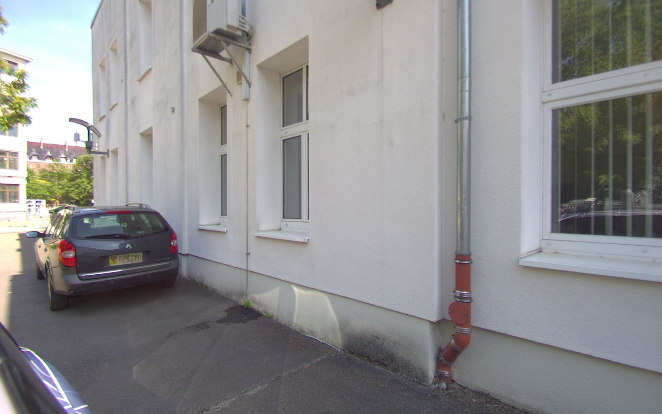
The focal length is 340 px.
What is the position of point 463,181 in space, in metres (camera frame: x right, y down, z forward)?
(1.10, -0.19, 2.75)

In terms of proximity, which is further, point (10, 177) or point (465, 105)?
point (10, 177)

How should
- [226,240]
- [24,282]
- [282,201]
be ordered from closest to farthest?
[282,201] < [226,240] < [24,282]

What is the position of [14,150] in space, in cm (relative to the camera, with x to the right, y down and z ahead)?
(-4060, -698, 4486)

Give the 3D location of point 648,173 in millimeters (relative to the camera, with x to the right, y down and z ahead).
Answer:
(2255, -220, 2406)

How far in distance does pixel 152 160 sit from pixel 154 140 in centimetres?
140

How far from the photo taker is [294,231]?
4.72 meters

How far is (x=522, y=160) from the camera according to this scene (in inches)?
94.1

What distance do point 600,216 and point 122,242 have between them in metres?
5.41

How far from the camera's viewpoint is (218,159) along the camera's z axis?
643 centimetres

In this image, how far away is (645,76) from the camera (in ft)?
7.30

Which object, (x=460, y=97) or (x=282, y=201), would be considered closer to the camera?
(x=460, y=97)

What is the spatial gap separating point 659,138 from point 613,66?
596 mm

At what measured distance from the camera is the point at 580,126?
2.70 meters

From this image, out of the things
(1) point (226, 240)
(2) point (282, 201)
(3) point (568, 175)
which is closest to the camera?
(3) point (568, 175)

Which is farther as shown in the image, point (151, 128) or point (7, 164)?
point (7, 164)

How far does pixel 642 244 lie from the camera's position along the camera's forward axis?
2230 millimetres

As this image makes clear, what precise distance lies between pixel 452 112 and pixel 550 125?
2.29 ft

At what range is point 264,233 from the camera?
4501mm

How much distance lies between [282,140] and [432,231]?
9.43 ft

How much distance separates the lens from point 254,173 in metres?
4.72

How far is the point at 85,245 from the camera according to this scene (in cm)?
456

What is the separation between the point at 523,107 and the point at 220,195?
17.2 feet
